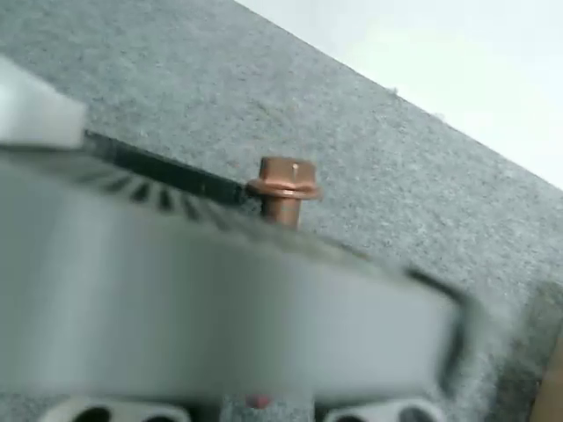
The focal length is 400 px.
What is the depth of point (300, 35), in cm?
54.8
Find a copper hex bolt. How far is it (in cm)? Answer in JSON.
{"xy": [286, 182], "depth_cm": 10.4}
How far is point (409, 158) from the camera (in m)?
0.389
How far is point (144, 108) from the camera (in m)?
0.350
